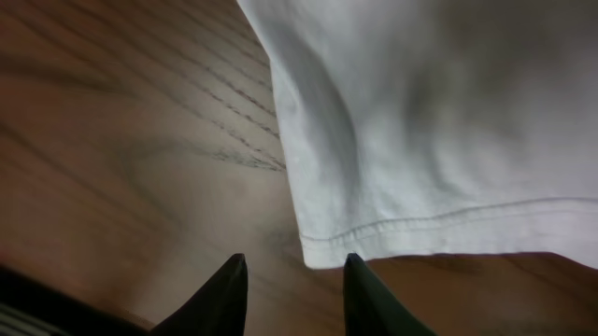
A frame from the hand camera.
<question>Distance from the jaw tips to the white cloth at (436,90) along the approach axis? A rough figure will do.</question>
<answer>It's 5 centimetres.</answer>
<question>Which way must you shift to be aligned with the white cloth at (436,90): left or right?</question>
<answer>right</answer>
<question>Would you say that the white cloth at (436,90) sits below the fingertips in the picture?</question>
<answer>No.</answer>
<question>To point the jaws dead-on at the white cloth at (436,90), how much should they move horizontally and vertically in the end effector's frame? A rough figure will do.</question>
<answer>Shift 6 centimetres right and 5 centimetres up.</answer>
